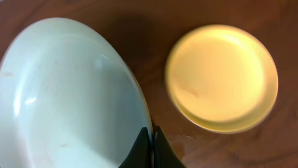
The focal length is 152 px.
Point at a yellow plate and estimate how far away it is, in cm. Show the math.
Pixel: (223, 76)
Edge pixels: (165, 79), (277, 79)
Span in the image = 277 − 165 = 112 px
True span ≈ 19.8 cm
Distance = focal length × true span / span in the image = 152 × 19.8 / 112 = 26.9 cm
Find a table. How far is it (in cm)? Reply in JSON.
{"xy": [288, 149], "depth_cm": 24.7}
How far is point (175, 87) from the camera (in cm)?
28.3
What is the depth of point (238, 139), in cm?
25.7
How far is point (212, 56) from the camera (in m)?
0.29
